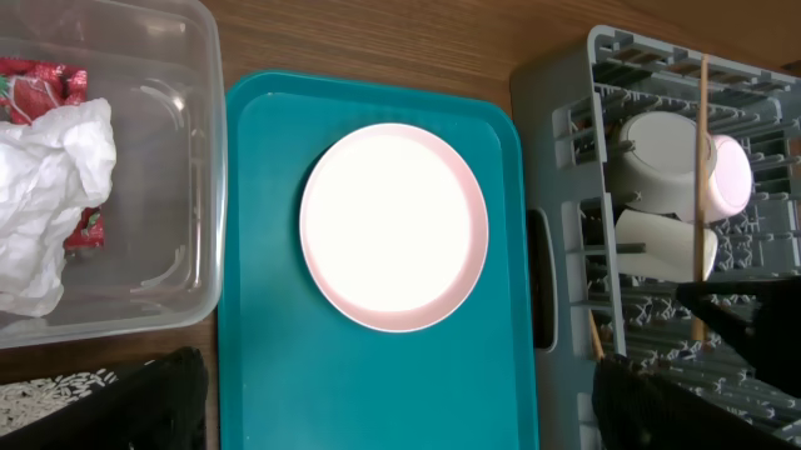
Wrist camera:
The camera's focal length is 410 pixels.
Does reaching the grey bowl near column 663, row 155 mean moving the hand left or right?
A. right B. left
A
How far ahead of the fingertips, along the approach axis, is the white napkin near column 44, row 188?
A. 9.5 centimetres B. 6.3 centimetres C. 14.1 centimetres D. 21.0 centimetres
C
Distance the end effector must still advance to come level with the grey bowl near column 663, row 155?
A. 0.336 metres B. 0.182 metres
A
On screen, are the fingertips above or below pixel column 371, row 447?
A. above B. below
A
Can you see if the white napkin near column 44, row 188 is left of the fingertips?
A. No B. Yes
B
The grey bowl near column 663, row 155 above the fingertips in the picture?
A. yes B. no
A
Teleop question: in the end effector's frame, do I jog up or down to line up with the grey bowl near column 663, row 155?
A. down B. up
A
